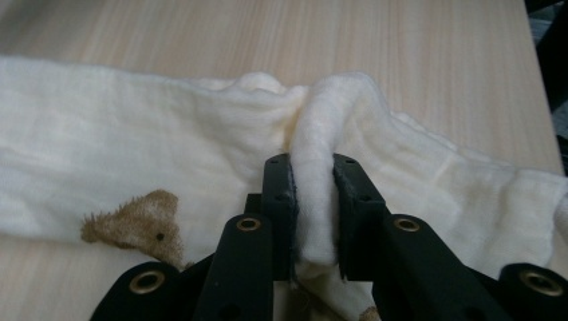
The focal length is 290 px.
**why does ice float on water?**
ice is less dense than liquid water because its molecules spread out into an open structure when it freezes.

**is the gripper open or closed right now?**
mostly closed, pinching some fabric

**In this picture, how far from the camera is the towel at 315,154? Round it.**
Maybe 4 inches.

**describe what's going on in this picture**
a black gripper is pinching a fold of soft, cream-white cloth with a brown animal-like print on it. the cloth is spread across a light surface with a wood grain look. there's a dark area past the edge of the surface on the right.

**Estimate depth: the point at 387,149. Round it.**
Close to 4 inches.

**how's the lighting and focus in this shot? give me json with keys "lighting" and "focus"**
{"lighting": "dim but everything is visible", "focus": "a bit soft"}

**The point at 165,158 — depth? Round it.**
Depth: 4 inches.

